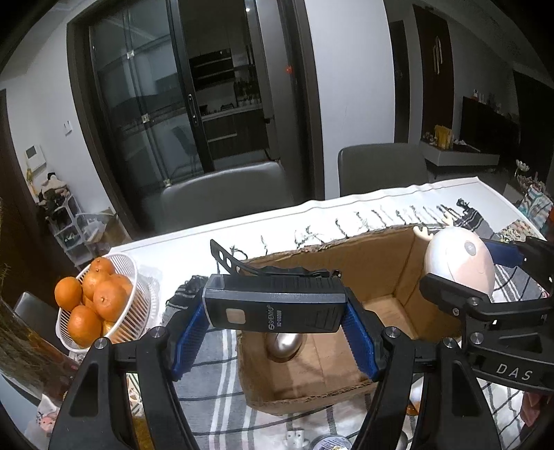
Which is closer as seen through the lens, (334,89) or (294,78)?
(334,89)

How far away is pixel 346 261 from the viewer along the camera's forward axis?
0.230 meters

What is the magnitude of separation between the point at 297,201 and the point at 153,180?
1.166m

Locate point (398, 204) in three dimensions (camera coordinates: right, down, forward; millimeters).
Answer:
(334, -84, 501)

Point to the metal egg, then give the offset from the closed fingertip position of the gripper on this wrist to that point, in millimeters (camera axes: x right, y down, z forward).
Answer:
(285, 346), offset (14, 109, 118)

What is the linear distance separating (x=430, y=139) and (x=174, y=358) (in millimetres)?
2875

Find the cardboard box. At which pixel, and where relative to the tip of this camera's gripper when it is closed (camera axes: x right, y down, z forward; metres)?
(381, 267), offset (0.138, 0.006, 0.117)

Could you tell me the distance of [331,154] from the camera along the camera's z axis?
1.313 m

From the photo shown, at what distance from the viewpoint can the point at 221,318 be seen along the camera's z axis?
0.101m

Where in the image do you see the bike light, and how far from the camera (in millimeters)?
(275,308), 94 millimeters

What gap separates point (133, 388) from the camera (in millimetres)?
224

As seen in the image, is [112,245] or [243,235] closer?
[243,235]

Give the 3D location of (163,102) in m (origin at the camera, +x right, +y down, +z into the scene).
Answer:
(-0.692, -0.825, 1.003)

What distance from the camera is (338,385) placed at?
216 mm

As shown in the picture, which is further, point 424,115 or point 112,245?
point 424,115

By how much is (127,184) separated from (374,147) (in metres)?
1.590

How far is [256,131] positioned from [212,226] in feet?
9.194

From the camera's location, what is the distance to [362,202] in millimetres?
528

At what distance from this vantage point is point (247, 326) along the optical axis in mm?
101

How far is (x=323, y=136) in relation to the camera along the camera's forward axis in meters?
1.227
